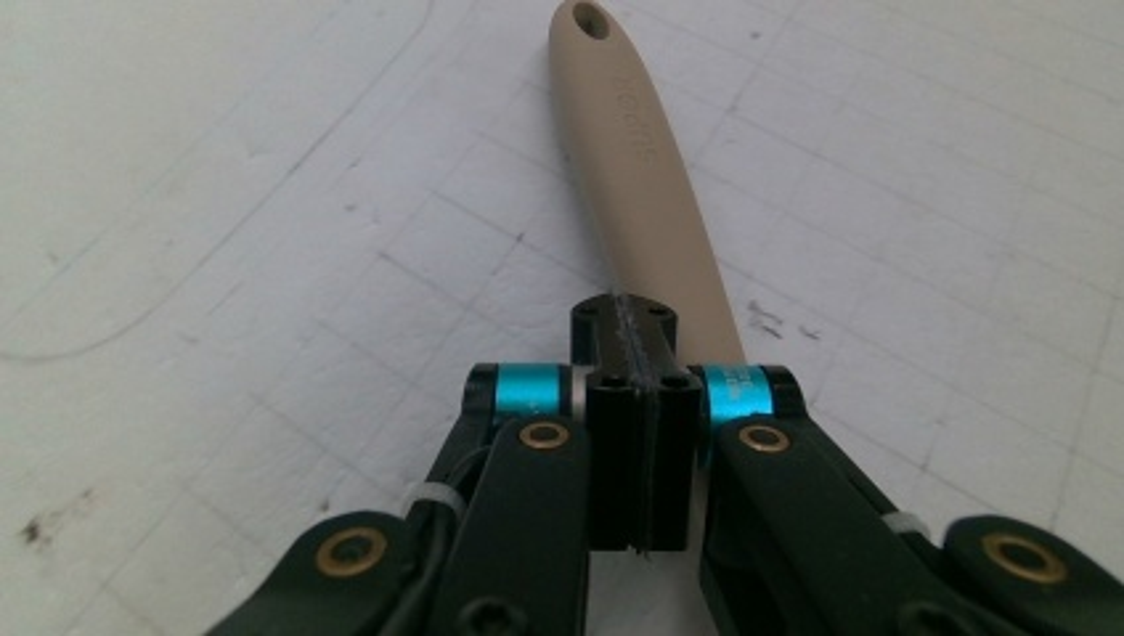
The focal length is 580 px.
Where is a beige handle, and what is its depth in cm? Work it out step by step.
Pixel: (618, 139)
Opposite edges: (590, 206), (684, 170)
Size in the image = √((684 - 590)² + (206 - 170)²) = 101 px
True size ≈ 1.9 cm
Distance = focal length × true size / size in the image = 580 × 1.9 / 101 = 10.9 cm
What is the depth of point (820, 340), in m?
0.122
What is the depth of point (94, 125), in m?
0.141
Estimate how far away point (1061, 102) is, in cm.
14.8
